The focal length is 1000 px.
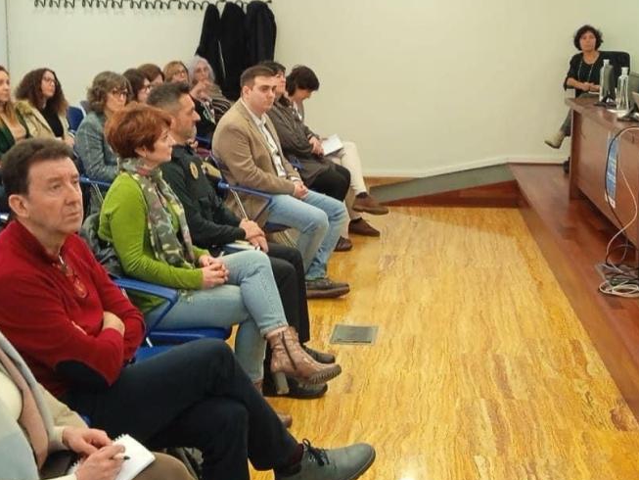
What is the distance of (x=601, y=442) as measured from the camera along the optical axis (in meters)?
3.70

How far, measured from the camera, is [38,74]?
643 centimetres

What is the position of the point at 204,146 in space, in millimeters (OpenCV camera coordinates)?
(-820, -666, 7136)

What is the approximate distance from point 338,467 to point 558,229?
12.3 ft

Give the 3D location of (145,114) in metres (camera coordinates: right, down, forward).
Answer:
(-0.61, -0.44, 3.52)

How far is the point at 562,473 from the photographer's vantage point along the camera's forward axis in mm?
3461

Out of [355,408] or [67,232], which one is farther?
[355,408]

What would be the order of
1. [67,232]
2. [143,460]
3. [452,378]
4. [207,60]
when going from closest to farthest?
1. [143,460]
2. [67,232]
3. [452,378]
4. [207,60]

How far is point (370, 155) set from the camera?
9.25 m

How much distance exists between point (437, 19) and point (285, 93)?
8.99 feet

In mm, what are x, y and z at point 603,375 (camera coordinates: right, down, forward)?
(1222, 581, 4339)

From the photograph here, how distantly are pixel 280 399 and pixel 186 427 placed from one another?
4.93ft

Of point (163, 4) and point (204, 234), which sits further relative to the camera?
point (163, 4)

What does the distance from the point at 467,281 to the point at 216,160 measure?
1.73 meters

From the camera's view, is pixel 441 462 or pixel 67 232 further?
pixel 441 462

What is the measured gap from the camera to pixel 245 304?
3.61m

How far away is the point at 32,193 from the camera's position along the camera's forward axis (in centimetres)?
252

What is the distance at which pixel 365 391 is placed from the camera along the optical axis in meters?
4.21

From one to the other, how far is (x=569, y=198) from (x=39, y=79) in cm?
381

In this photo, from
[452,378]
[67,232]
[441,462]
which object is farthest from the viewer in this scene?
[452,378]

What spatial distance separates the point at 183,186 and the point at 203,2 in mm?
5189

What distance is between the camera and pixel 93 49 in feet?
29.8

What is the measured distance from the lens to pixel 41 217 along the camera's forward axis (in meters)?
2.53
